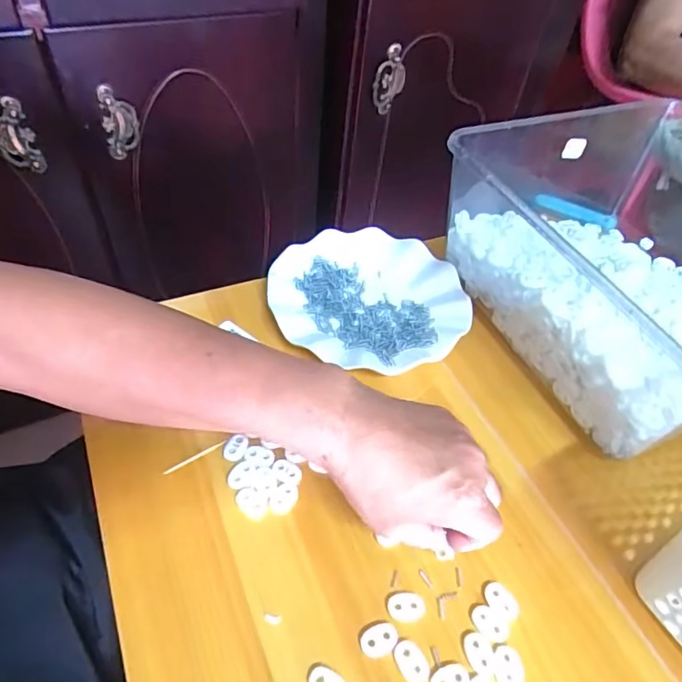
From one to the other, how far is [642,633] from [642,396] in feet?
0.505

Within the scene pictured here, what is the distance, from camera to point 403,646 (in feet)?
1.033

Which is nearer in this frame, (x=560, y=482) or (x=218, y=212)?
(x=560, y=482)

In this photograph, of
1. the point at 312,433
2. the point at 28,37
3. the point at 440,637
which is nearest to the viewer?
the point at 312,433

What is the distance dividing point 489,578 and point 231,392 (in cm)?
21.3

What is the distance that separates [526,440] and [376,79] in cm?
52.2

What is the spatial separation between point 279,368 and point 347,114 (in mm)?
541

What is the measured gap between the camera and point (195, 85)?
25.90 inches

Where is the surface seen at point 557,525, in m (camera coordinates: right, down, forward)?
(0.157, 0.134, 0.377)

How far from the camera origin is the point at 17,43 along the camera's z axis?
1.766ft

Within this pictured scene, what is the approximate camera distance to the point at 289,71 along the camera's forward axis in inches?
26.60

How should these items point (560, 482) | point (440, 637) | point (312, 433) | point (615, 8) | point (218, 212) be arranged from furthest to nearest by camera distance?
point (615, 8) → point (218, 212) → point (560, 482) → point (440, 637) → point (312, 433)

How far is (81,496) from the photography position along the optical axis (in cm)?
41.8

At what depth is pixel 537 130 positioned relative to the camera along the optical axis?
502 mm

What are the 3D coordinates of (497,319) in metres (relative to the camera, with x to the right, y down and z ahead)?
(0.145, -0.020, 0.480)

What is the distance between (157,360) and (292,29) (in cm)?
52.9

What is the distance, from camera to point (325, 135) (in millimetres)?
757

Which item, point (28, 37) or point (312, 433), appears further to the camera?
point (28, 37)

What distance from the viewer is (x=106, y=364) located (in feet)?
0.979

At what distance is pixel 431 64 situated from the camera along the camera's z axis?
714 millimetres

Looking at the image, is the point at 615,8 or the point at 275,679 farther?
the point at 615,8

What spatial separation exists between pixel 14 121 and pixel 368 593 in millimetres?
607

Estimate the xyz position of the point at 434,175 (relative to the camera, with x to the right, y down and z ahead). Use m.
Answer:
(0.183, -0.323, 1.016)
